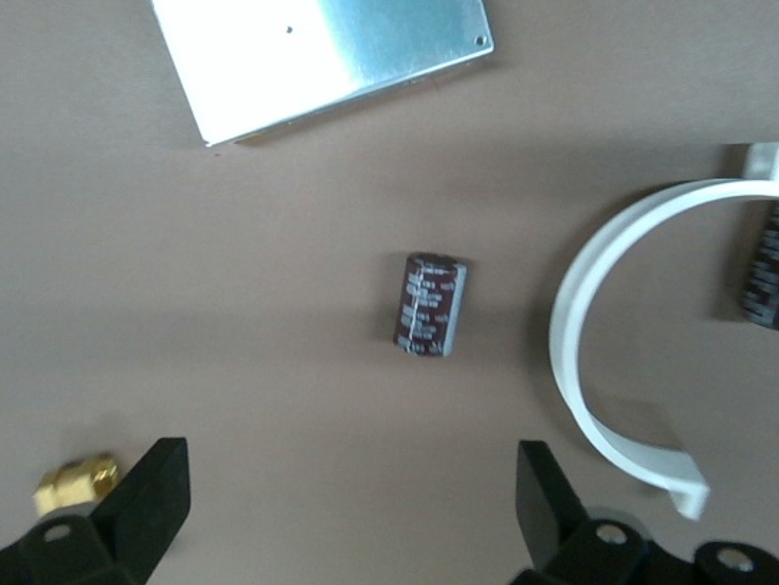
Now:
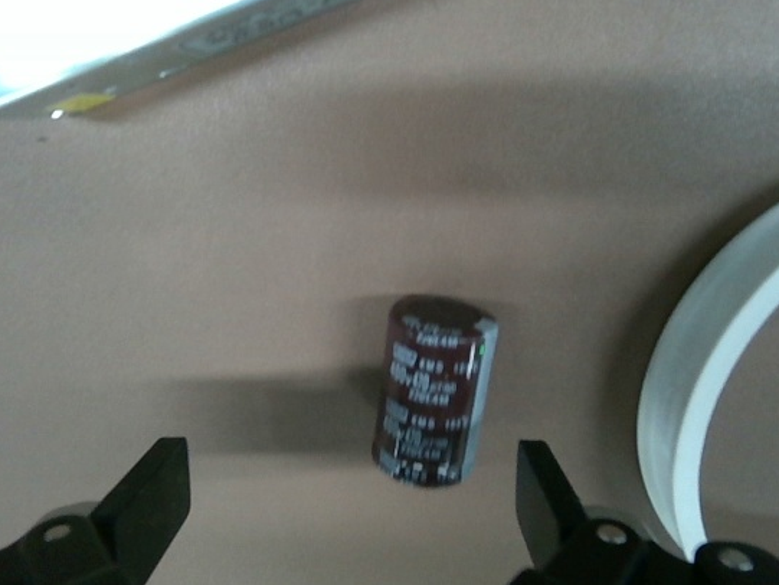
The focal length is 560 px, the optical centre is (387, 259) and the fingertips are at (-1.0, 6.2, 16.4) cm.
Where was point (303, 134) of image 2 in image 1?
[362, 159]
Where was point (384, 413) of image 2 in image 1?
[401, 313]
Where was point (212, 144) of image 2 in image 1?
[311, 162]
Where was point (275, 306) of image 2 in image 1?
[341, 255]
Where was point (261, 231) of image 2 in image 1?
[335, 211]
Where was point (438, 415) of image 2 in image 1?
[431, 313]
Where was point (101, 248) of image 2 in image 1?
[243, 218]
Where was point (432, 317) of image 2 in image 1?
[430, 260]
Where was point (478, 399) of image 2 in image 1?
[454, 306]
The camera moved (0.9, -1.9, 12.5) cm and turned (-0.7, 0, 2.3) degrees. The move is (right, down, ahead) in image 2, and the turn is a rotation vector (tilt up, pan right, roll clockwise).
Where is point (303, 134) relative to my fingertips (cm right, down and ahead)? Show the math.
Same point in image 1: (362, 159)
Lens distortion: small
With the camera's turn undone = (362, 159) rotated by (0.7, 0, -2.3) degrees = (358, 153)
Disparity in x = 358 - 303 = 55 px
Pixels from centre = 358 - 387 = -29 px
Depth = (focal length · move right - pixels from centre · move ahead) / disparity = (560 · 0.9 - (-29) · 12.5) / 55 = (504 - (-362.5)) / 55 = 866.5 / 55 = 15.8 cm
Right of the camera = (x - centre x) · depth / focal length = (303 - 387) · 15.8 / 560 = -2.4 cm
Down from the camera = (y - centre y) · depth / focal length = (134 - 259) · 15.8 / 560 = -3.5 cm
From the fingertips = (right, down, depth) - fingertips = (-2.4, -3.5, 15.8) - (-1.0, 6.2, 16.4) = (-1.4, -9.7, -0.6) cm
Would the fingertips close on that exact spot? no
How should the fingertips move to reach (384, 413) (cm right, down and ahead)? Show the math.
Same point in image 1: (401, 313)
Lens distortion: small
With the camera's turn undone = (401, 313) rotated by (0.7, 0, -2.3) degrees = (403, 305)
Disparity in y = 305 - 413 = -108 px
Pixels from centre = 305 - 259 = 46 px
Depth = (focal length · move down - pixels from centre · move ahead) / disparity = (560 · (-1.9) - 46 · 12.5) / (-108) = (-1064 - 575) / (-108) = -1639 / (-108) = 15.2 cm
Right of the camera = (x - centre x) · depth / focal length = (384 - 387) · 15.2 / 560 = -0.1 cm
Down from the camera = (y - centre y) · depth / focal length = (413 - 259) · 15.2 / 560 = 4.2 cm
From the fingertips = (right, down, depth) - fingertips = (-0.1, 4.2, 15.2) - (-1.0, 6.2, 16.4) = (0.9, -2.0, -1.2) cm
Would the fingertips close on that exact spot? no
